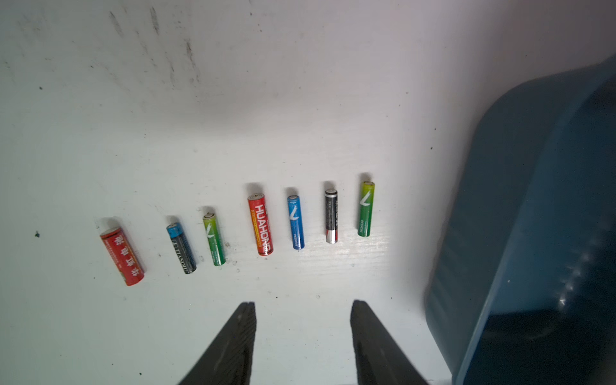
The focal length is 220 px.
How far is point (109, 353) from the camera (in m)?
0.23
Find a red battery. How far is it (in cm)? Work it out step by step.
Position in the image: (114, 238)
Edges: (109, 230), (137, 282)
Apparent span = sqrt((137 - 109)^2 + (282 - 230)^2) = 59 px
True span: about 5.0 cm
Depth = focal length * true span / apparent span = 220 * 5.0 / 59 = 18.6 cm
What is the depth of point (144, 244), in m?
0.19
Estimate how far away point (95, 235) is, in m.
0.18
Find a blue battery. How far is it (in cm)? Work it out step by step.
Position in the image: (294, 199)
Edges: (292, 195), (299, 249)
Apparent span = sqrt((299 - 292)^2 + (249 - 195)^2) = 54 px
True span: about 4.5 cm
Depth = focal length * true span / apparent span = 220 * 4.5 / 54 = 18.3 cm
